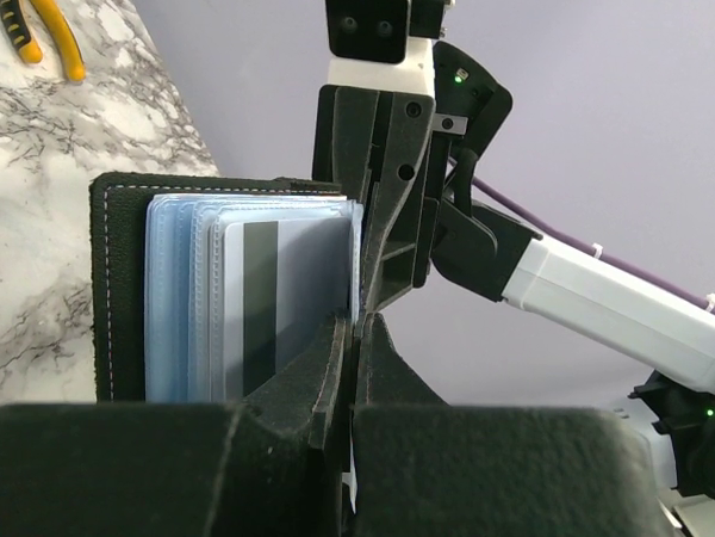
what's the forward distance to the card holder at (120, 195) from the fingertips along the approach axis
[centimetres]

1.3

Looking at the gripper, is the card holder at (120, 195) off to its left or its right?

left

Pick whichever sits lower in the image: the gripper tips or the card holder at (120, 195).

the gripper tips

